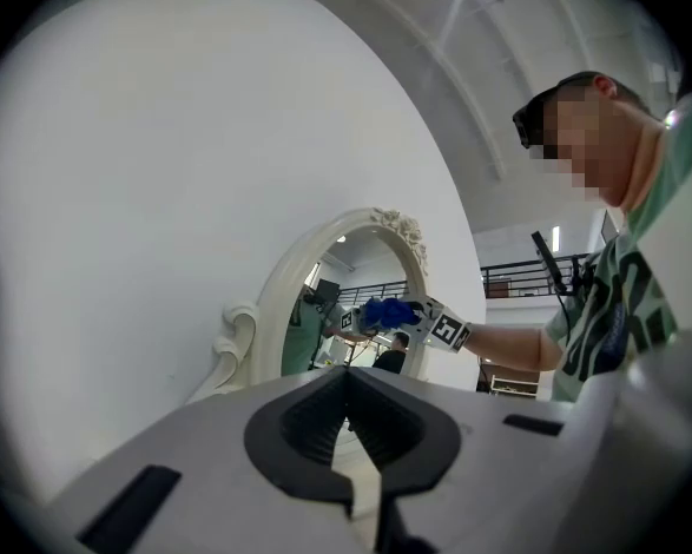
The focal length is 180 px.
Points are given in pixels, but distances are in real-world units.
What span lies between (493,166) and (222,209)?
5532 mm

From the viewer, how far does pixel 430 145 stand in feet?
3.445

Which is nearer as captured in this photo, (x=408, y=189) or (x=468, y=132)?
(x=408, y=189)

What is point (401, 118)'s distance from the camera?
0.801m

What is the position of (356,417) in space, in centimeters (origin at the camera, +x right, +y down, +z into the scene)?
(0.7, 8.7, 9.2)

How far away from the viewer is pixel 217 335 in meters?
0.248

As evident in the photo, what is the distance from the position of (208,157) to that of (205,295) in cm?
26.0

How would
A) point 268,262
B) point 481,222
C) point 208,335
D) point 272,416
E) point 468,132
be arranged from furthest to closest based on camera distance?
point 481,222 → point 468,132 → point 268,262 → point 208,335 → point 272,416

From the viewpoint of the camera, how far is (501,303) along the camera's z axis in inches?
110.46

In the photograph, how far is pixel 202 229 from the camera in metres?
0.247

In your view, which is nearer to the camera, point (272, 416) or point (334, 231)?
point (272, 416)

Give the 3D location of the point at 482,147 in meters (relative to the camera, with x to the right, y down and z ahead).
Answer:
(3.272, -3.107, 3.098)

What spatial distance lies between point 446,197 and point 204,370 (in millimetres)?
1385

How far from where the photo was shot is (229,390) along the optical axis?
0.214m

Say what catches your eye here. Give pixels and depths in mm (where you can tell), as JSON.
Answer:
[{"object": "mirror", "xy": [320, 321]}, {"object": "cloth", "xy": [386, 312], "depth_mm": 445}]

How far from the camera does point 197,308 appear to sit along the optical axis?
234 millimetres

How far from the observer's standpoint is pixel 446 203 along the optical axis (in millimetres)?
1005

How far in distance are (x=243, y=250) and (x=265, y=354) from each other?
0.182 meters
